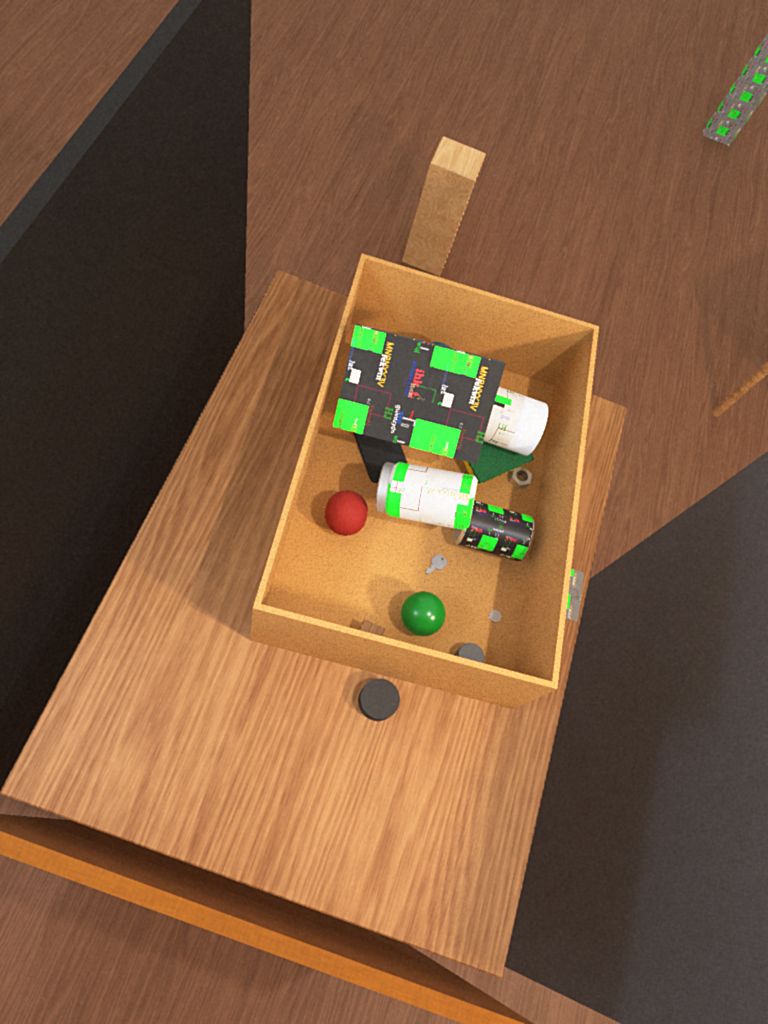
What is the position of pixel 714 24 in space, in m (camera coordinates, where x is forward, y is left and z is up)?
(3.378, -1.504, 2.219)

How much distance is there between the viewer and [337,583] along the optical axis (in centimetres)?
112.7

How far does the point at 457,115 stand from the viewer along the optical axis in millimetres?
2821

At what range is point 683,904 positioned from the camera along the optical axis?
1100 mm

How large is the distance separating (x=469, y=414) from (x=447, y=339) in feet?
0.88

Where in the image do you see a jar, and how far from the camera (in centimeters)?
[426, 495], 106.5 centimeters

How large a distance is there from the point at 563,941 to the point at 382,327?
1199 mm

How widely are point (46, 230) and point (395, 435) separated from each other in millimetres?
555

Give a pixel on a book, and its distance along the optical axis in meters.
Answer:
(418, 393), 1.087 meters

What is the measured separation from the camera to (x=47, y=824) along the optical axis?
1127 mm

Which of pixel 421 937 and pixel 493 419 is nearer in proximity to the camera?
pixel 421 937

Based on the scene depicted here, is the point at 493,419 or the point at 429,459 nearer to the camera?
the point at 493,419

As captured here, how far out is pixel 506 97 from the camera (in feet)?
9.56

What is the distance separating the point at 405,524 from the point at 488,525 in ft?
0.45

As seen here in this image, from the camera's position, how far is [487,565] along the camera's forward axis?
1.19 m

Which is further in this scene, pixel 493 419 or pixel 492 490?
pixel 492 490

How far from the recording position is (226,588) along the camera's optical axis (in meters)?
1.10

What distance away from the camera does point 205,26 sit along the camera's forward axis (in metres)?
0.84

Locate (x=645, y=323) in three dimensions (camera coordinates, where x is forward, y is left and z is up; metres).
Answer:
(2.578, -0.908, 0.655)
